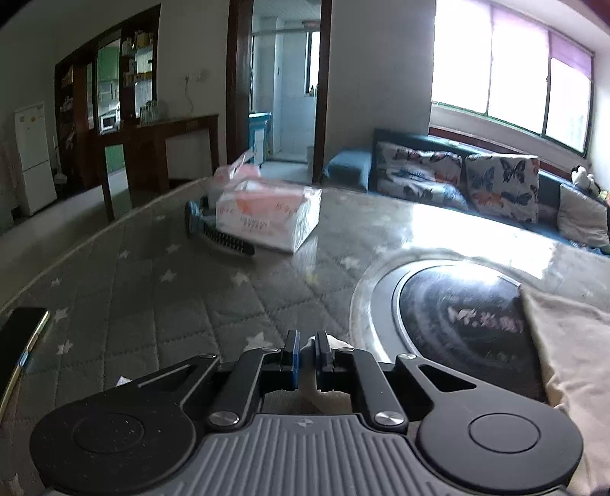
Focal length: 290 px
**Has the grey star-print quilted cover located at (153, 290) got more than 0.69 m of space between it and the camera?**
No.

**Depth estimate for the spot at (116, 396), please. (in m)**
0.06

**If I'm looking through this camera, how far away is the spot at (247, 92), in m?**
2.17

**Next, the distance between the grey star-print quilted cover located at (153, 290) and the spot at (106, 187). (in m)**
2.56

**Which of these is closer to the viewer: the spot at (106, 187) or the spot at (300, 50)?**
spot at (106, 187)

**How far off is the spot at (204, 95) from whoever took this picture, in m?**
2.06

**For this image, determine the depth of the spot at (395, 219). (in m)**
0.48

